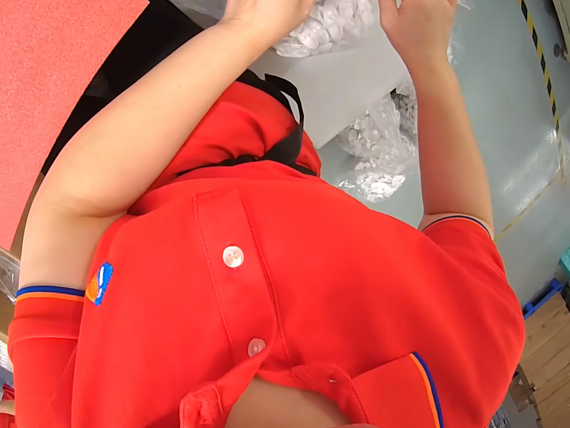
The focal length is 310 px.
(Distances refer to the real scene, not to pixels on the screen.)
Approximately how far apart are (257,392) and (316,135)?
65.9 centimetres

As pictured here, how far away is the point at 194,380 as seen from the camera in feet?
0.450

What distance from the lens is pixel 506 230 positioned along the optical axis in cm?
165.8

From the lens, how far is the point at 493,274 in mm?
208

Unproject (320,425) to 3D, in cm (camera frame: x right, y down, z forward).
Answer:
(2.2, 11.6, 14.1)

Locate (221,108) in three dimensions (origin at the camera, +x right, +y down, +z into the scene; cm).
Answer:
(-6.2, -10.4, 28.9)

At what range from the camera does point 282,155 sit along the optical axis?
0.312 meters

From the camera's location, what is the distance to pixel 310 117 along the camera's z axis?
2.299ft

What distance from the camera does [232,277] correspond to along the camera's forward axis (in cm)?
16.3

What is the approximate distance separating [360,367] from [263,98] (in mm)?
300

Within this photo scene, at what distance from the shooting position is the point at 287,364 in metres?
0.154

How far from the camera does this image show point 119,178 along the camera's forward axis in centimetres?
20.2

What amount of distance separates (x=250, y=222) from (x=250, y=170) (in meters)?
0.099

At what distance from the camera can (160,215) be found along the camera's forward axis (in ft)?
0.551

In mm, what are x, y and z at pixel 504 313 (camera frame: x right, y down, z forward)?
(161, 72, 175)
